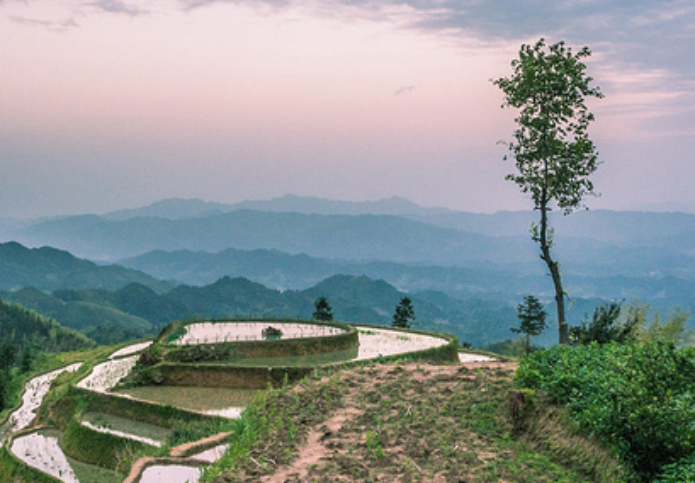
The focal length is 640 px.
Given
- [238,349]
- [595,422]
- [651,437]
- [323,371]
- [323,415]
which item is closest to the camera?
[651,437]

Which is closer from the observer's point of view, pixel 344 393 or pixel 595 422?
pixel 595 422

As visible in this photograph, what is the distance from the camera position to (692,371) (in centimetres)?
1097

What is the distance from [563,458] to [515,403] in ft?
6.66

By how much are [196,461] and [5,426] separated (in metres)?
15.7

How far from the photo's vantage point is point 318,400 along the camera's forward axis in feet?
50.0

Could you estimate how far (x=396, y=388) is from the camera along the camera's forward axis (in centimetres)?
1578

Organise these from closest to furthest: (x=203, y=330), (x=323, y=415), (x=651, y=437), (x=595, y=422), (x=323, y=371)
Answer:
1. (x=651, y=437)
2. (x=595, y=422)
3. (x=323, y=415)
4. (x=323, y=371)
5. (x=203, y=330)

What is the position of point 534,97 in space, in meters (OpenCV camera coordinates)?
(6.25, -4.85, 22.05)

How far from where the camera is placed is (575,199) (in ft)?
73.5

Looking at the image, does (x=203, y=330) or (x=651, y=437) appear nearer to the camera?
(x=651, y=437)

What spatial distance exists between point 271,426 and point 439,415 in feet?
11.6

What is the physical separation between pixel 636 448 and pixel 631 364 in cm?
251

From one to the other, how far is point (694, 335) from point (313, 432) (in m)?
23.8

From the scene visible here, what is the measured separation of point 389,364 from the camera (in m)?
19.3

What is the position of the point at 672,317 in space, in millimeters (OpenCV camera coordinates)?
(13890, 3250, 29147)

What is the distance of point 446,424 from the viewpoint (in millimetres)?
13227

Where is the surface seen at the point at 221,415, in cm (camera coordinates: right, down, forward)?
(-388, 533, 1941)

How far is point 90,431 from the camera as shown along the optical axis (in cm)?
1900

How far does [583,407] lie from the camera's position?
1139cm

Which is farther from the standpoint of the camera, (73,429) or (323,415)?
(73,429)

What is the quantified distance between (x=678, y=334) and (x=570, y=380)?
1788cm

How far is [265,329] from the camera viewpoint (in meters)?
30.2
